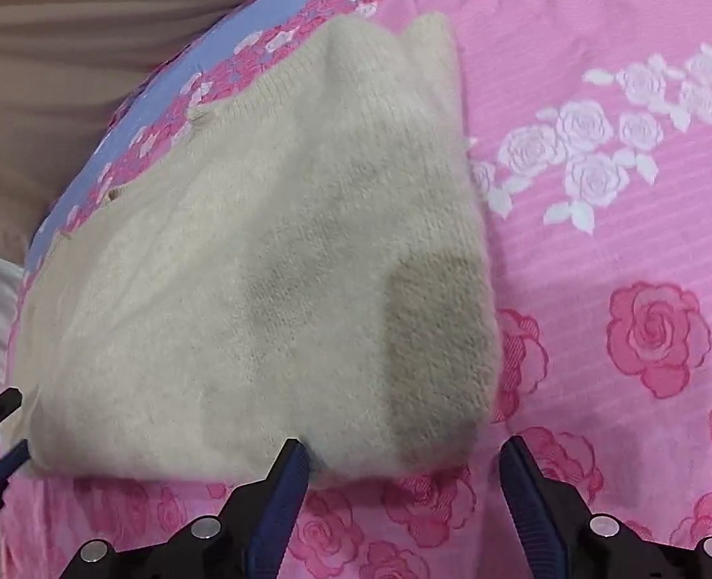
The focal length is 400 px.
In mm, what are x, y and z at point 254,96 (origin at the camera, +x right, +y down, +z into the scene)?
(-59, -110, 205)

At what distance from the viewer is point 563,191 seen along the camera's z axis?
0.411ft

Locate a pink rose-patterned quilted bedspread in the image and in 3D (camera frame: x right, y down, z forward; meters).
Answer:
[696,273], at (0.102, -0.009, 0.091)

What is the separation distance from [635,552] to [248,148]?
20.5 centimetres

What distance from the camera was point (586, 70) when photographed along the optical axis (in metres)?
0.137

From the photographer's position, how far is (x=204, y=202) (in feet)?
0.582

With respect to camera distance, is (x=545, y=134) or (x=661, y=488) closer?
(x=661, y=488)

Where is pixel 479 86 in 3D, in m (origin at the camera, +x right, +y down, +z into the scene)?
(0.053, -0.095, 0.164)

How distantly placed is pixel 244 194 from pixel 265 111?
58 mm

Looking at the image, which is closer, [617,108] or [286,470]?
[286,470]

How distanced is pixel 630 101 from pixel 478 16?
115 mm

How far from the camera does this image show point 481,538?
9.9cm

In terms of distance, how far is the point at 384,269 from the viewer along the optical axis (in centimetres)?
10.3

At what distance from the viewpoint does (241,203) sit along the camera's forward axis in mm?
162

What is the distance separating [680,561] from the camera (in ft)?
0.157

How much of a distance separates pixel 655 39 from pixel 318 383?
0.689 ft

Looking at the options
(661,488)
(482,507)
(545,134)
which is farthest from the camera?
(545,134)

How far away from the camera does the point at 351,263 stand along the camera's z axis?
11.0cm
